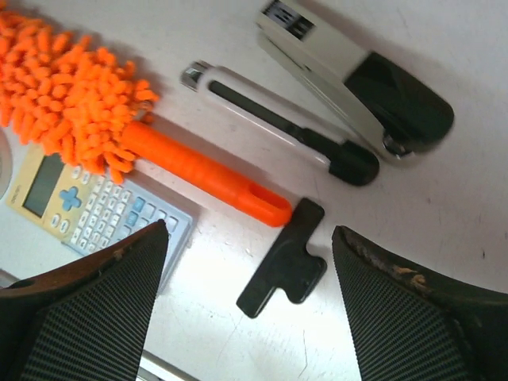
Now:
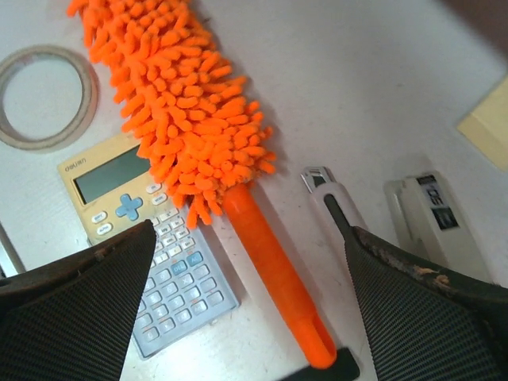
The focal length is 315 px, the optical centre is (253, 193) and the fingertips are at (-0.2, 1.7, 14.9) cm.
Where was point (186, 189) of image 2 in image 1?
[91, 154]
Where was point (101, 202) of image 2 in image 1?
[50, 208]
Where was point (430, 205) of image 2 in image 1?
[284, 26]
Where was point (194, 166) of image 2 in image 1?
[85, 133]
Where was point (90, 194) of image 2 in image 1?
[40, 208]
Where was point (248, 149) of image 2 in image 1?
[113, 90]
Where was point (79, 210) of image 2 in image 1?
[40, 225]
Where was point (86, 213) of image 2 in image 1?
[45, 224]
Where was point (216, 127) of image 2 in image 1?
[81, 91]
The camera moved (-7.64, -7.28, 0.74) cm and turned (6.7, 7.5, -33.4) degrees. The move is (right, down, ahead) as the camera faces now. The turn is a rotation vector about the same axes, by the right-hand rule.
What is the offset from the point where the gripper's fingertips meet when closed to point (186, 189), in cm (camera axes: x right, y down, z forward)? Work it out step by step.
Match in image 1: (91, 154)
Lens distortion: small
With the camera's turn undone = (91, 154) rotated by (-6.7, -7.5, 33.4) degrees = (84, 89)
Parallax in x = 84 − 186 = -102 px
Pixels from centre = 84 − 253 = -169 px
Depth = (focal length × move right − pixels from centre × move ahead) ÷ parallax = (315 × (-7.64) − (-169) × 0.74) ÷ (-102) = (-2406.6 − (-125.06)) ÷ (-102) = -2281.54 ÷ (-102) = 22.4 cm
Right of the camera = (x − centre x) × depth ÷ focal length = (186 − 253) × 22.4 ÷ 315 = -4.8 cm
Down from the camera = (y − centre y) × depth ÷ focal length = (189 − 193) × 22.4 ÷ 315 = -0.3 cm
Offset = (right, down, depth) − fingertips = (-4.8, -0.3, 22.4) − (-0.2, 1.7, 14.9) = (-4.6, -2.0, 7.5) cm
Between the fingers? no
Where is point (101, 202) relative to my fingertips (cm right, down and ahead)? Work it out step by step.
Match in image 1: (50, 208)
Lens distortion: small
With the camera's turn undone = (50, 208) rotated by (-6.7, -7.5, 33.4) degrees = (8, 109)
Parallax in x = 8 − 101 = -93 px
Pixels from centre = 8 − 253 = -245 px
Depth = (focal length × move right − pixels from centre × move ahead) ÷ parallax = (315 × (-7.64) − (-245) × 0.74) ÷ (-93) = (-2406.6 − (-181.3)) ÷ (-93) = -2225.3 ÷ (-93) = 23.9 cm
Right of the camera = (x − centre x) × depth ÷ focal length = (101 − 253) × 23.9 ÷ 315 = -11.5 cm
Down from the camera = (y − centre y) × depth ÷ focal length = (202 − 193) × 23.9 ÷ 315 = 0.7 cm
Offset = (right, down, depth) − fingertips = (-11.5, 0.7, 23.9) − (-0.2, 1.7, 14.9) = (-11.3, -1.0, 9.0) cm
Between the fingers? no
